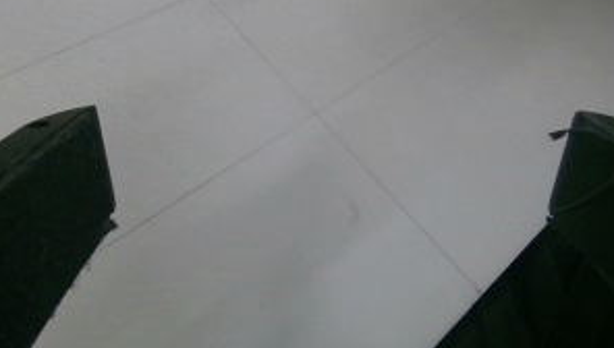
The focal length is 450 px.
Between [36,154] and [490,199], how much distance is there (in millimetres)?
191

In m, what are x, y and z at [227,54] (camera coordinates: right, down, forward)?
(-0.039, -0.059, 0.220)

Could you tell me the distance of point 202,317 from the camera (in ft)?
0.543

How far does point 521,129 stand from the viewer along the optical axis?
0.234m

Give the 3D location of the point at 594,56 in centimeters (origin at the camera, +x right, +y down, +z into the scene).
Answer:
(17.2, -7.0, 26.9)

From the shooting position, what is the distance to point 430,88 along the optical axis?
0.770 ft

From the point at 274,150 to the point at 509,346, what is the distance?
0.415 feet

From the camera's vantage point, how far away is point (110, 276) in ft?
0.543

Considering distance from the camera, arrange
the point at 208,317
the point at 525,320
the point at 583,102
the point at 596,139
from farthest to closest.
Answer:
1. the point at 583,102
2. the point at 525,320
3. the point at 208,317
4. the point at 596,139

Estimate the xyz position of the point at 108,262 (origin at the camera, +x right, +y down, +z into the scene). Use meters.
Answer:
(-0.074, 0.033, 0.168)

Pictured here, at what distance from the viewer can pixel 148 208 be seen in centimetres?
18.0

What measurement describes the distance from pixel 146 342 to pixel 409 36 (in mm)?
199

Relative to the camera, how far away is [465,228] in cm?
20.2

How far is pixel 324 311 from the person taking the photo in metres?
0.175

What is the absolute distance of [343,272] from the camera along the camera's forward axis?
7.20 inches

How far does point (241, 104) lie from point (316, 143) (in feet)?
0.129

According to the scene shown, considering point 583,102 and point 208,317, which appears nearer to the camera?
point 208,317

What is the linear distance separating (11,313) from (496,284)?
0.591 feet

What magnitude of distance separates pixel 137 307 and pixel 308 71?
13.3 cm

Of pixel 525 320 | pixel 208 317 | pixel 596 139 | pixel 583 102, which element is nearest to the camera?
pixel 596 139

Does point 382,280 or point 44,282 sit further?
point 382,280

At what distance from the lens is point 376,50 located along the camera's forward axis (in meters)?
0.239
